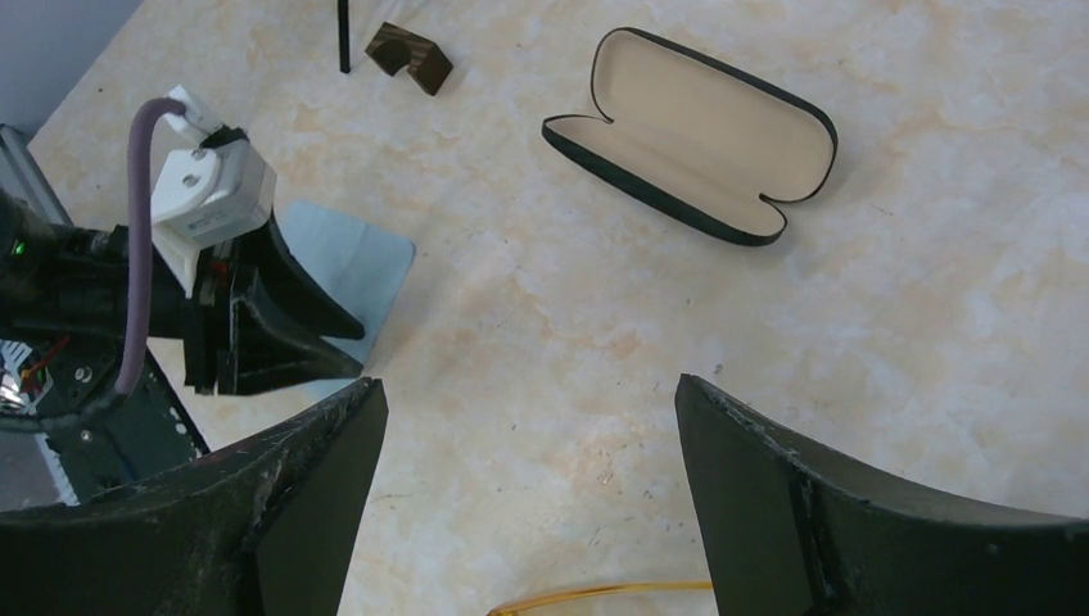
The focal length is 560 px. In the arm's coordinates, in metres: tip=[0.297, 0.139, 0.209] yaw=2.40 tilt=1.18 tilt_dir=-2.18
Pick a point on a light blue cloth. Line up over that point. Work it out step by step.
Light blue cloth: at (353, 256)
Spot straight below the gripper: (638, 437)
Error right in the picture ≈ -0.213 m
Error up in the picture ≈ 0.142 m
Picture right, in the arm's axes = (cos(yaw), sin(yaw)) = (cos(2.40), sin(2.40)) = (-0.737, 0.675)
Picture up, in the arm's axes = (-sin(yaw), cos(yaw)) = (-0.675, -0.737)
Move = error right · picture right + error up · picture up = -0.213 · (-0.737, 0.675) + 0.142 · (-0.675, -0.737) = (0.061, -0.248) m
Target = tip + move = (0.297, 0.139) + (0.061, -0.248) = (0.358, -0.109) m
Length of the move = √(0.061² + (-0.248)²) = 0.255 m
Already lined up (within 0.02 m)? 0.255 ≥ 0.02, so no
